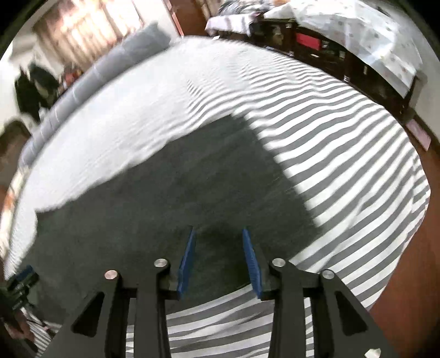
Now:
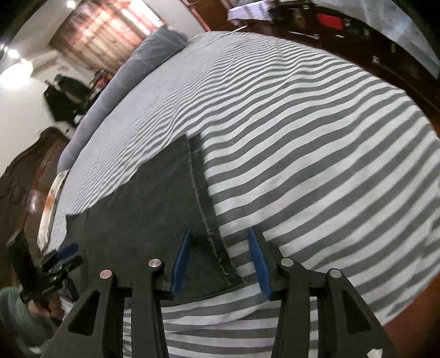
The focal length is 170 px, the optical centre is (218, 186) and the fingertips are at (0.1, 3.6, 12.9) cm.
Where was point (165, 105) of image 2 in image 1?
[174, 94]
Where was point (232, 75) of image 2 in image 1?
[251, 75]
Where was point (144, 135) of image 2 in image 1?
[152, 119]
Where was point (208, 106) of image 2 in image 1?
[239, 96]
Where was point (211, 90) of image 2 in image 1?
[234, 84]
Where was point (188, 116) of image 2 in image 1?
[221, 101]
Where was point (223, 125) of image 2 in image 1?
[263, 113]
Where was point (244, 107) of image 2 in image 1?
[275, 102]
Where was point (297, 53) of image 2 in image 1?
[299, 68]
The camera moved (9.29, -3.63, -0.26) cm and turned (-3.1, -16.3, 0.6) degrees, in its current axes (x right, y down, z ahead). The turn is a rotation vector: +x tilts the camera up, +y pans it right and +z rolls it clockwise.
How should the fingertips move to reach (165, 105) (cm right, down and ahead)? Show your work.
Same point in image 1: (174, 94)
Lens distortion: large, but it mostly cancels out here
Without the rotation = (174, 94) rotated by (3.1, 16.3, -0.6) degrees = (222, 85)
Disparity in x = 222 - 165 = 57 px
Pixels from centre = 222 - 218 = 4 px
Depth = (focal length * move right - pixels from centre * move ahead) / disparity = (170 * 9.29 - 4 * (-0.26)) / 57 = (1579.3 - (-1.04)) / 57 = 1580.34 / 57 = 27.7 cm
Right of the camera ~ -9.8 cm
Down from the camera ~ -14.8 cm
From the fingertips = (right, down, depth) - fingertips = (-9.8, -14.8, 27.7) - (0.1, 3.6, 12.9) = (-9.9, -18.4, 14.8) cm
Between the fingers? no
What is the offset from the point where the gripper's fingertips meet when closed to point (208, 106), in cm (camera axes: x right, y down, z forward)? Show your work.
Same point in image 1: (239, 96)
Lens distortion: large, but it mostly cancels out here
Without the rotation = (239, 96) rotated by (3.1, 16.3, -0.6) degrees = (292, 75)
Disparity in x = 292 - 208 = 84 px
Pixels from centre = 292 - 218 = 74 px
Depth = (focal length * move right - pixels from centre * move ahead) / disparity = (170 * 9.29 - 74 * (-0.26)) / 84 = (1579.3 - (-19.24)) / 84 = 1598.54 / 84 = 19.0 cm
Right of the camera ~ -1.3 cm
Down from the camera ~ -9.7 cm
From the fingertips = (right, down, depth) - fingertips = (-1.3, -9.7, 19.0) - (0.1, 3.6, 12.9) = (-1.4, -13.3, 6.1) cm
Between the fingers? no
